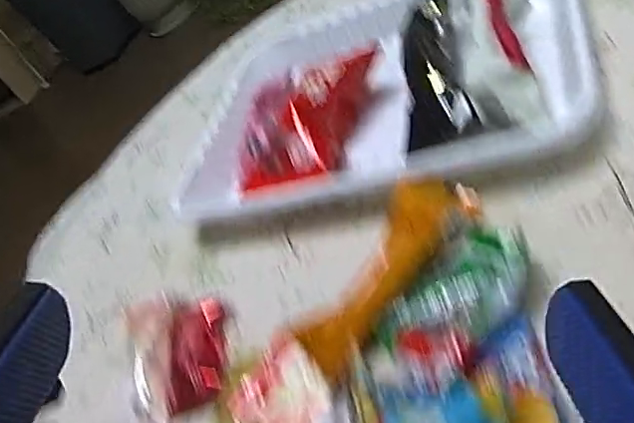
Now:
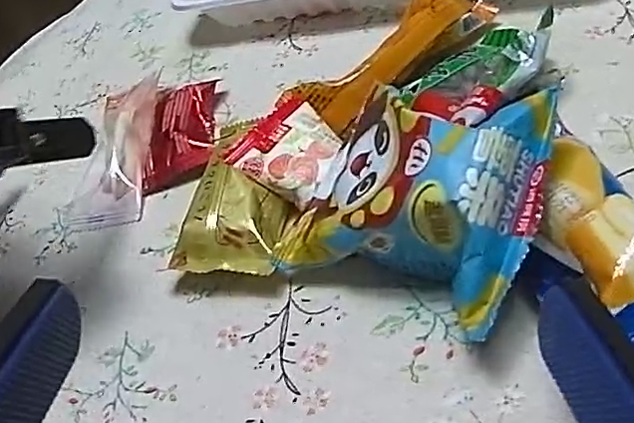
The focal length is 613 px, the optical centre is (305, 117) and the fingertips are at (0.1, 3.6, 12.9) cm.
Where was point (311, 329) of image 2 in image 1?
out of view
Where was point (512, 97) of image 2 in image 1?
[485, 347]
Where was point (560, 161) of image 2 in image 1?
out of view
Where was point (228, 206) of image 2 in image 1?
out of view
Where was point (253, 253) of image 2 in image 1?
out of view
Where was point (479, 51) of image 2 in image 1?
[460, 274]
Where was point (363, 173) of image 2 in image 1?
out of view
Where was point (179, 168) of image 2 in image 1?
[198, 398]
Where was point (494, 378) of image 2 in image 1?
out of view
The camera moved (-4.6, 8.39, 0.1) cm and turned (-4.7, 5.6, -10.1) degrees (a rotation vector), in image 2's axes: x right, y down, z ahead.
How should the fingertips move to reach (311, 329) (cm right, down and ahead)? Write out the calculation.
Match in image 1: out of view, so can't triangulate
Depth by eye ≈ 20.5 cm
Right of the camera ≈ 0.2 cm
Down from the camera ≈ 7.4 cm
Offset = (right, down, depth) - fingertips = (0.2, 7.4, 20.5) - (0.1, 3.6, 12.9) = (0.1, 3.8, 7.6) cm
Between the fingers? no
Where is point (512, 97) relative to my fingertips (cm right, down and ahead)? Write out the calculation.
Match in image 1: (485, 347)
Lens distortion: too large to triangulate
Depth by eye ≈ 23.1 cm
Right of the camera ≈ 8.2 cm
Down from the camera ≈ -0.8 cm
Offset = (right, down, depth) - fingertips = (8.2, -0.8, 23.1) - (0.1, 3.6, 12.9) = (8.1, -4.4, 10.2) cm
Between the fingers? no
